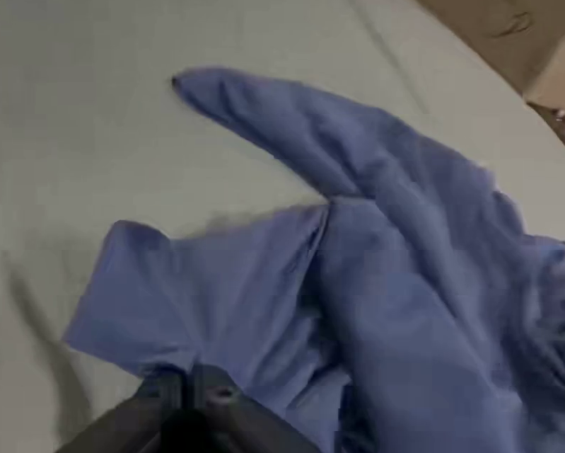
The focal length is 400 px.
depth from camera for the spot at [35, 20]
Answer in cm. 29.9
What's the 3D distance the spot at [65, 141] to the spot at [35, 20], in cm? 18.2
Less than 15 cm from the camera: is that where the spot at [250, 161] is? nope
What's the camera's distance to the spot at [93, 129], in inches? 9.7
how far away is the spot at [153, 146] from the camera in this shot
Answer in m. 0.257
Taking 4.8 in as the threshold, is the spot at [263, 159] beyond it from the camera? yep
